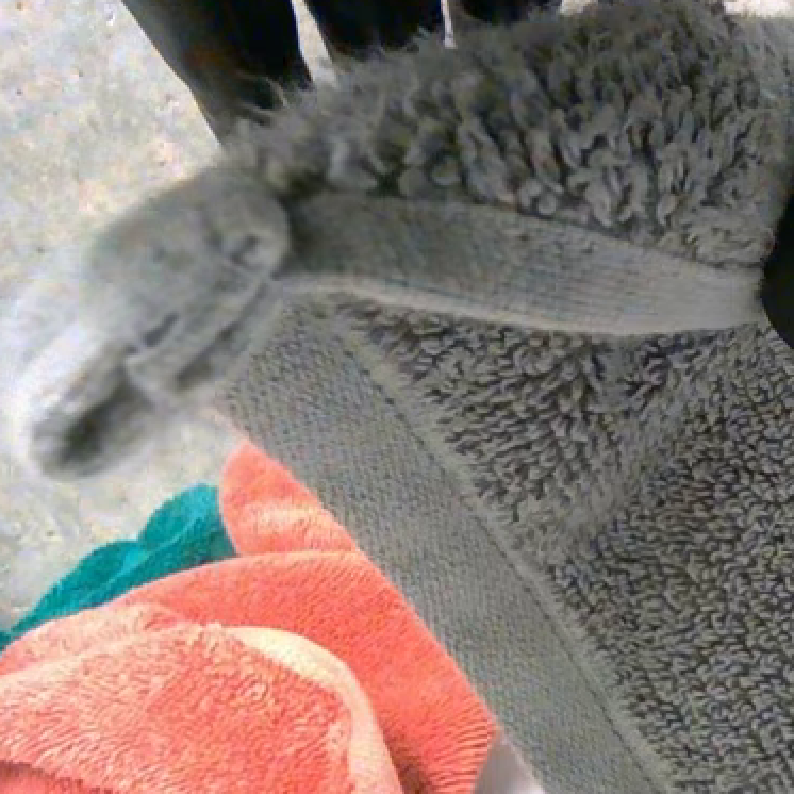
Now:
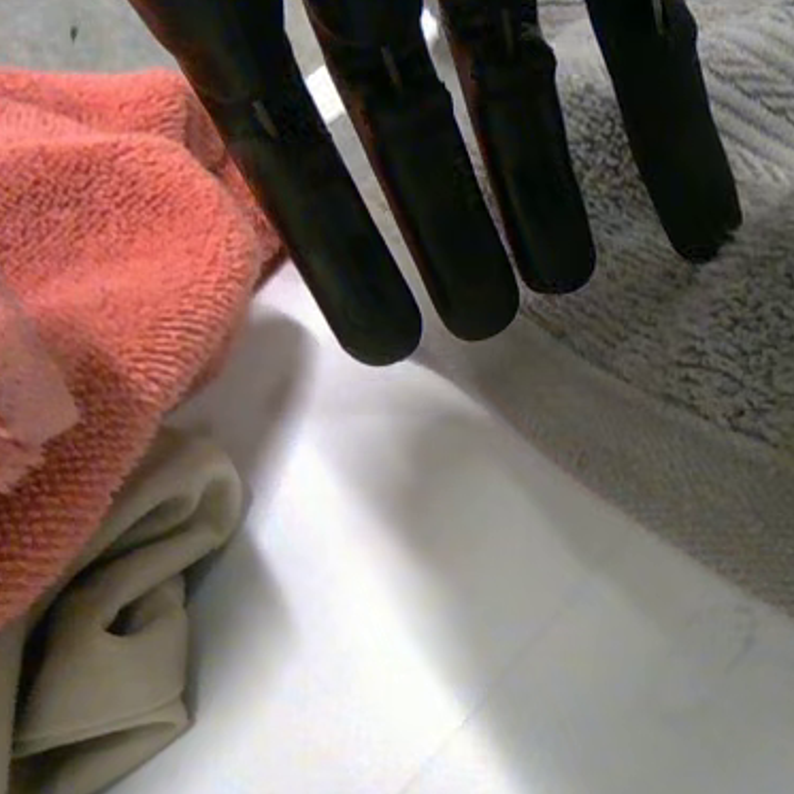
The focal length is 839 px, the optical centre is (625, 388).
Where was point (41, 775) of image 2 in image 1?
out of view
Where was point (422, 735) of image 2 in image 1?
out of view
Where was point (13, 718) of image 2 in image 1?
out of view
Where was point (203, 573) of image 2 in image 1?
out of view
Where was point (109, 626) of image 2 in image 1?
out of view
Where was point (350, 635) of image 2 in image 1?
out of view
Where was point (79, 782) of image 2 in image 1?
out of view
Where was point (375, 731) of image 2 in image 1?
out of view
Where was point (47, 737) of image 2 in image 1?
out of view
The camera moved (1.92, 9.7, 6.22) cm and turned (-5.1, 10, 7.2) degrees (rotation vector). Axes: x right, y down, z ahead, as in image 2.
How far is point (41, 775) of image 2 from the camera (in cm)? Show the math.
Match in image 1: out of view, so can't triangulate
Depth ≈ 14.1 cm
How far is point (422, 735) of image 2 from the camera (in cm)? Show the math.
Match in image 1: out of view, so can't triangulate
Depth ≈ 12.0 cm
